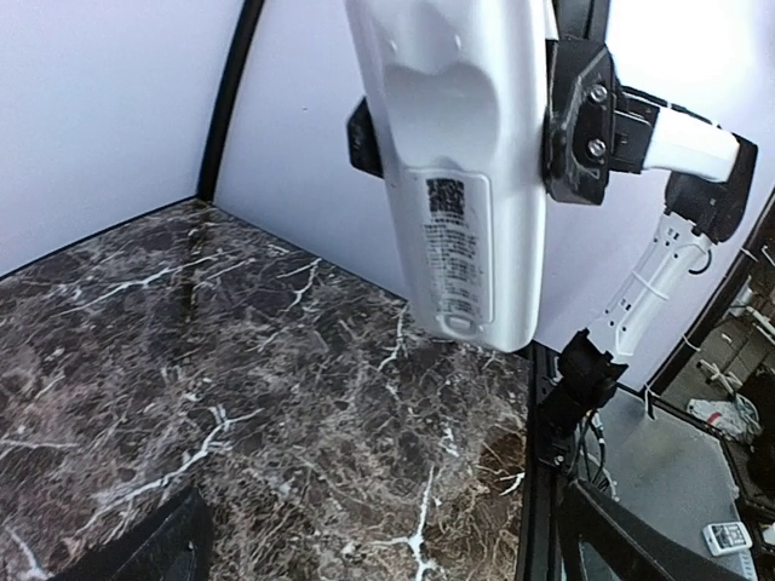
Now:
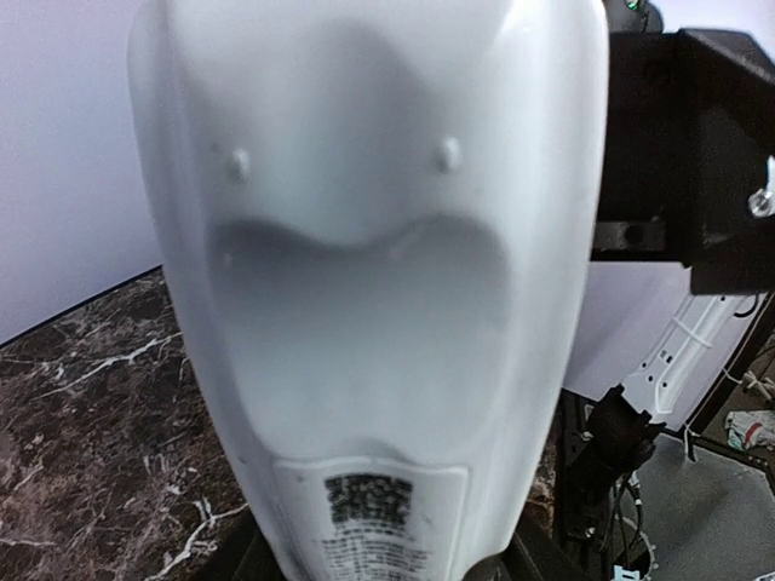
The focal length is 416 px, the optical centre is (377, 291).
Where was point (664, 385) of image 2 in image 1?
[623, 329]
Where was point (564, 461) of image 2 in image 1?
[536, 400]
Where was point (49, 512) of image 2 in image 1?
[69, 417]
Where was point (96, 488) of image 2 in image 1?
[115, 395]
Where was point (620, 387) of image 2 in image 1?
[586, 331]
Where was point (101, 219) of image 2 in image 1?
[117, 155]
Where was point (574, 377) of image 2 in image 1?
[544, 326]
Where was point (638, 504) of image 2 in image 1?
[602, 443]
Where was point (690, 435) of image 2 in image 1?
[650, 395]
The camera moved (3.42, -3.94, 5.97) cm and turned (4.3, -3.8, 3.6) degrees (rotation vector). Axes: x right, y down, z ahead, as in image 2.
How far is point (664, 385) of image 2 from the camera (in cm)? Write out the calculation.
In image 1: (623, 329)
Lens distortion: too large to triangulate
Depth by eye ≈ 35.6 cm
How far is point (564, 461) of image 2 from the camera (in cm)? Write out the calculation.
In image 1: (536, 400)
Lens distortion: too large to triangulate
Depth by eye ≈ 49.8 cm
